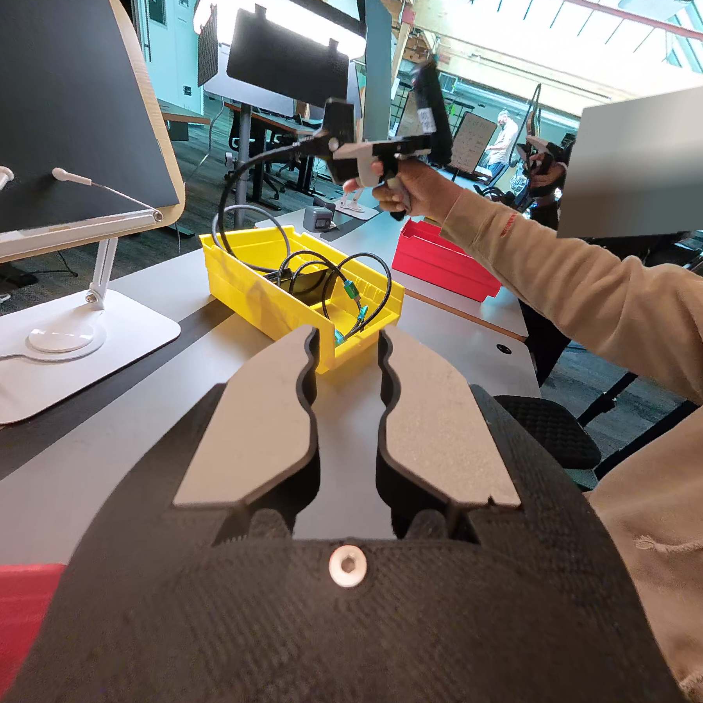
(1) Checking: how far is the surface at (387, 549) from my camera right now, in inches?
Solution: 2.0 inches
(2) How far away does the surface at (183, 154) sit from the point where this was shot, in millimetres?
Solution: 3950 millimetres
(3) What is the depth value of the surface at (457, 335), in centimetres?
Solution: 69.2 centimetres
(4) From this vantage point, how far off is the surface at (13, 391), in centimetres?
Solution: 32.4 centimetres
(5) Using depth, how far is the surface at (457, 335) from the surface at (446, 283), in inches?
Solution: 8.6 inches
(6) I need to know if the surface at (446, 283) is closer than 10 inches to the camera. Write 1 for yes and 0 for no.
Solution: 0
